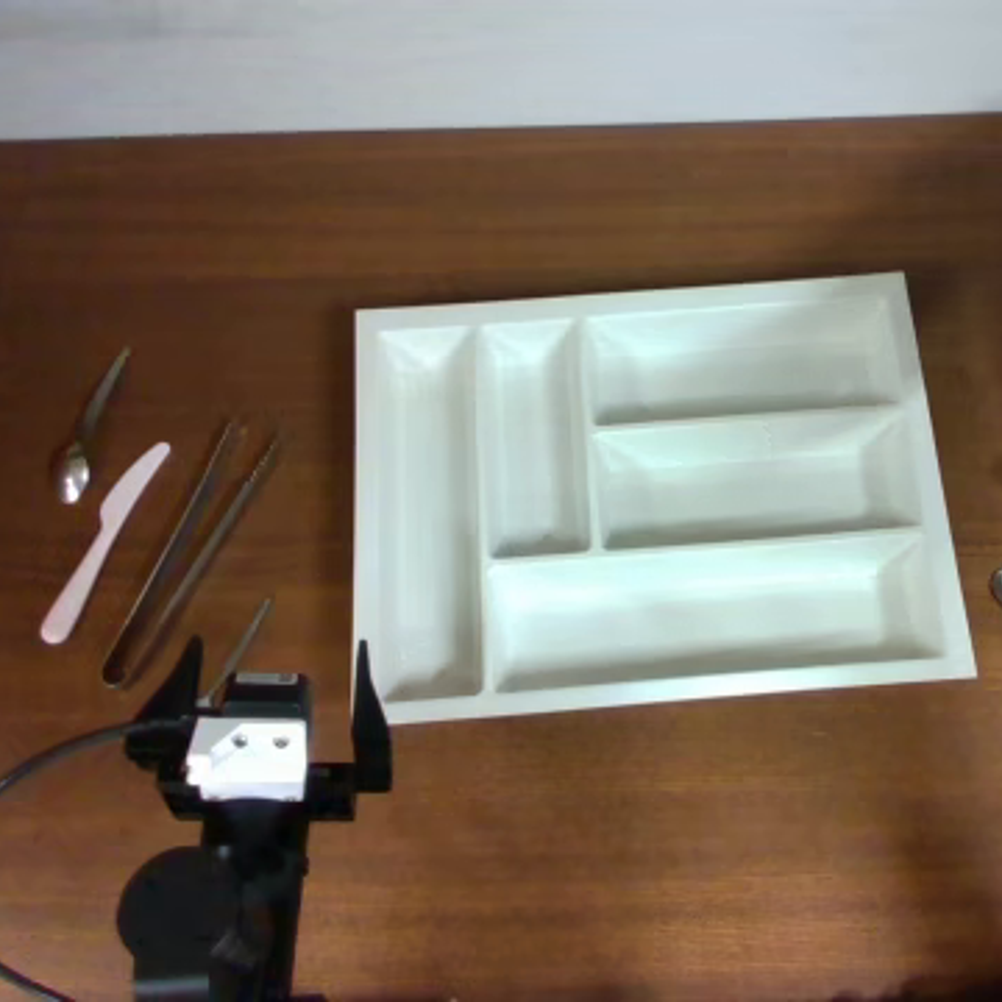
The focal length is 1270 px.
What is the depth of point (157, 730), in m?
0.696
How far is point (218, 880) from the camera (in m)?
0.595
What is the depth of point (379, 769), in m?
0.738
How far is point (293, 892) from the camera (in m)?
0.679
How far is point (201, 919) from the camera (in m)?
0.585
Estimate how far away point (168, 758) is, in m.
0.689
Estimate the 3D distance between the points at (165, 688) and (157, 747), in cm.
3.9
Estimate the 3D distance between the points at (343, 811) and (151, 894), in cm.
15.3
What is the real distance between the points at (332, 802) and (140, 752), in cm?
10.8
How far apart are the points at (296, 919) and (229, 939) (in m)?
0.091
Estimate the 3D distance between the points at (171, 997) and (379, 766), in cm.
18.7
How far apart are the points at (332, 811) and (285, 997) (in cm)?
10.5
